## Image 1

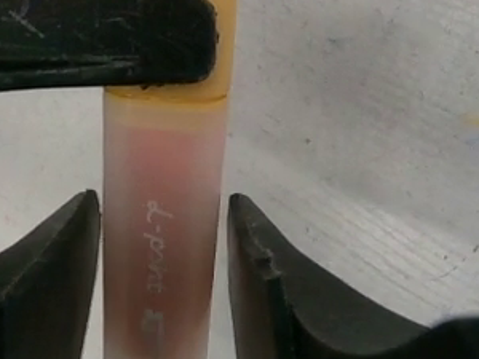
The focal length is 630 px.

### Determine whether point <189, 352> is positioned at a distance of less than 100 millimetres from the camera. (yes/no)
no

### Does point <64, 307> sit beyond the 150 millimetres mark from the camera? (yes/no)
no

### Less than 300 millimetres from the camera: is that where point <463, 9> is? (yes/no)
yes

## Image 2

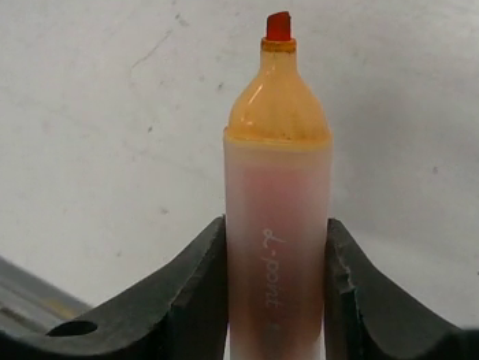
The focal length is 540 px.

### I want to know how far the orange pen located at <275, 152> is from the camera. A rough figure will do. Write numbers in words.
one hundred twenty-four millimetres

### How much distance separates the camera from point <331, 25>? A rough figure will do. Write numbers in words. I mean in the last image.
two hundred five millimetres

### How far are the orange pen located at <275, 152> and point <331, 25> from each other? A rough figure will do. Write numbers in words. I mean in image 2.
one hundred one millimetres

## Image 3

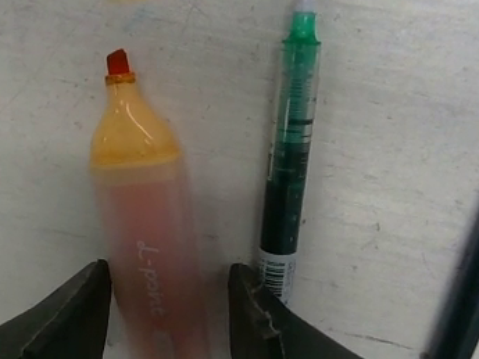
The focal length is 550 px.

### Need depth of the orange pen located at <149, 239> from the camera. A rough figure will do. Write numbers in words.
one hundred thirty-seven millimetres

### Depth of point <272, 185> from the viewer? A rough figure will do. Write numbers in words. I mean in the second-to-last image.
one hundred twenty-six millimetres

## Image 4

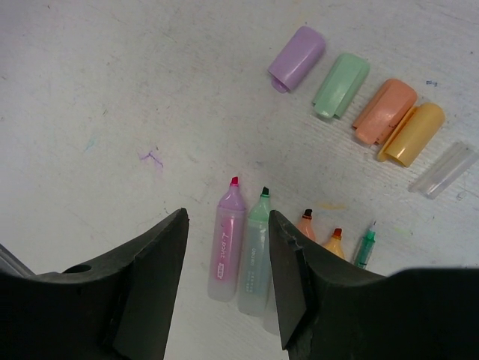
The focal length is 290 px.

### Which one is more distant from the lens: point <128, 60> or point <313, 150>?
point <128, 60>

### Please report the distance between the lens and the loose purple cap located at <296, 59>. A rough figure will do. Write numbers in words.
two hundred five millimetres

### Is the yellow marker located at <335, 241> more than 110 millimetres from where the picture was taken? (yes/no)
yes

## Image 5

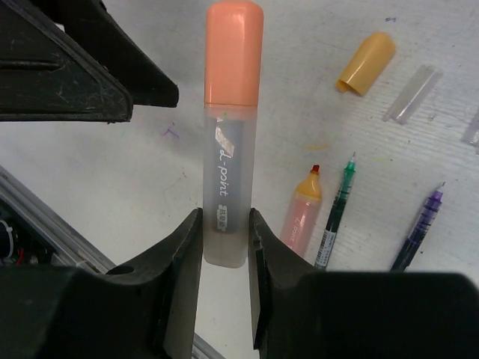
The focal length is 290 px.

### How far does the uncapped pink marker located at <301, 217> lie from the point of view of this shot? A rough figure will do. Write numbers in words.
two hundred forty-one millimetres

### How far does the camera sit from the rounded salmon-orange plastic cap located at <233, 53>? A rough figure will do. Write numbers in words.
one hundred fifteen millimetres

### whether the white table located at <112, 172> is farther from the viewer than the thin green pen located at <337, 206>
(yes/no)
yes

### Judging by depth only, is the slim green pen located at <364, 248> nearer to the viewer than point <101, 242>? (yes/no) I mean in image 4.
yes

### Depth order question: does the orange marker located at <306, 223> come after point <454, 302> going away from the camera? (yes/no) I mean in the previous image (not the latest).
yes

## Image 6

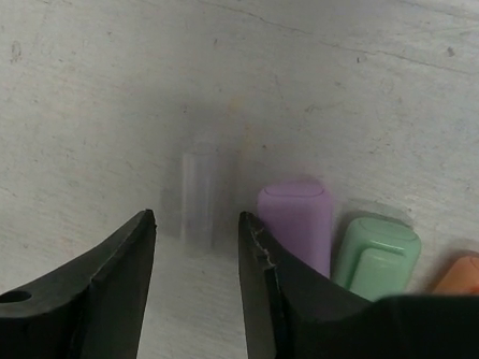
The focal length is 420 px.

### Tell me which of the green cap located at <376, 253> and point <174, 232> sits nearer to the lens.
the green cap located at <376, 253>

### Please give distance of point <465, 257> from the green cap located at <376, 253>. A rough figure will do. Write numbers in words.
thirty-two millimetres

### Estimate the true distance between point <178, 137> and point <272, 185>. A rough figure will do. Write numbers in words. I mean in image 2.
one hundred twenty-six millimetres

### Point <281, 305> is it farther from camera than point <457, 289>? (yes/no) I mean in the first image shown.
no

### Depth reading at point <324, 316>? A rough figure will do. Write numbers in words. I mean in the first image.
eighty-two millimetres

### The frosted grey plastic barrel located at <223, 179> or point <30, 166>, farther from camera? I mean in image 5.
point <30, 166>

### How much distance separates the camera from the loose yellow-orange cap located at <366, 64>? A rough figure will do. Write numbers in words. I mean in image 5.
two hundred three millimetres

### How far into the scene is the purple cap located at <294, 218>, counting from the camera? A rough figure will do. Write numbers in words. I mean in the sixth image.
one hundred thirty-four millimetres

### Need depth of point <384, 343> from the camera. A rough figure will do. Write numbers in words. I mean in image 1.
seventy-one millimetres

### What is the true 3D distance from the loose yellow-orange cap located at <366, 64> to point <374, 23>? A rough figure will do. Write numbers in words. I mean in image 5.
forty-one millimetres

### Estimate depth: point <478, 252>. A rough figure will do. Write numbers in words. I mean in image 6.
one hundred forty-four millimetres

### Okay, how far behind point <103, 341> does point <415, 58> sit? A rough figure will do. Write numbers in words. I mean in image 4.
one hundred thirty-one millimetres

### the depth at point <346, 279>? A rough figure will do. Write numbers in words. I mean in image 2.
ninety-nine millimetres

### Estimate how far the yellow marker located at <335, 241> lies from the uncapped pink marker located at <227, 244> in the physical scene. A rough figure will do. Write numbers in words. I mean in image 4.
eighty-one millimetres

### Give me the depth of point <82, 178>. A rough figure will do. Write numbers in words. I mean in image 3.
one hundred forty-four millimetres

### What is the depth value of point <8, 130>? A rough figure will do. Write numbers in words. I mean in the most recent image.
one hundred sixty-three millimetres

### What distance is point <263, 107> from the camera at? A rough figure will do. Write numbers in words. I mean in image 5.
two hundred sixty-six millimetres

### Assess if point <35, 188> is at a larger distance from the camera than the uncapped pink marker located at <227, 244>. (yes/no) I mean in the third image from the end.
yes

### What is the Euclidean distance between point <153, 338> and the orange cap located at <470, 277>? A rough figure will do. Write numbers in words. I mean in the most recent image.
one hundred twenty-nine millimetres

